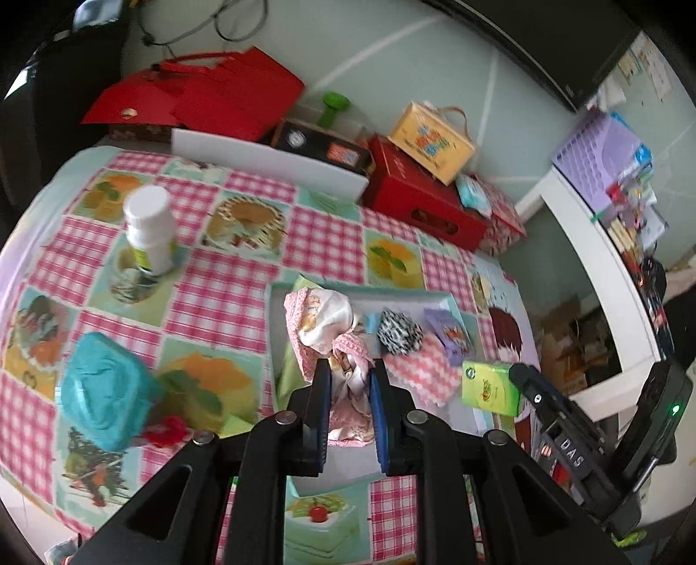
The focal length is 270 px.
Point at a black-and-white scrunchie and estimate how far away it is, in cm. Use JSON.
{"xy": [398, 332], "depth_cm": 28.8}
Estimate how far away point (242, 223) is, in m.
0.35
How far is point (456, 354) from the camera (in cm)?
33.1
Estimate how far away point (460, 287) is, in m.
0.49
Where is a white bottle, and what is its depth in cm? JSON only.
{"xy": [147, 237], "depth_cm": 20.8}
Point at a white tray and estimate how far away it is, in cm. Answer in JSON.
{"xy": [337, 466], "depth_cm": 24.4}
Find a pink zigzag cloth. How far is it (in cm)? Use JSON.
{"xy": [424, 370], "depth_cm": 31.9}
